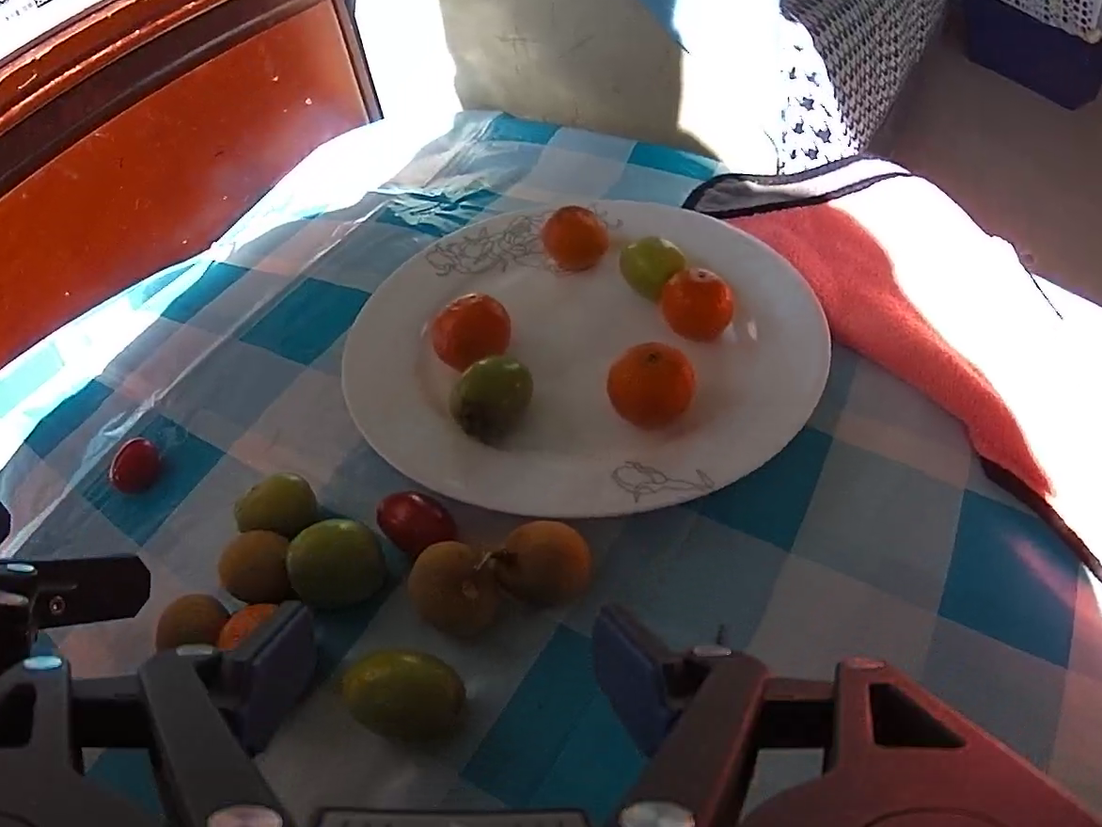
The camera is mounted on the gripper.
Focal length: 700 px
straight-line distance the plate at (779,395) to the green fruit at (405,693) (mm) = 167
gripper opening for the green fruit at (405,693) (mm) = 37
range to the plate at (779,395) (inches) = 9.3
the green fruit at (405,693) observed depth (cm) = 18.7
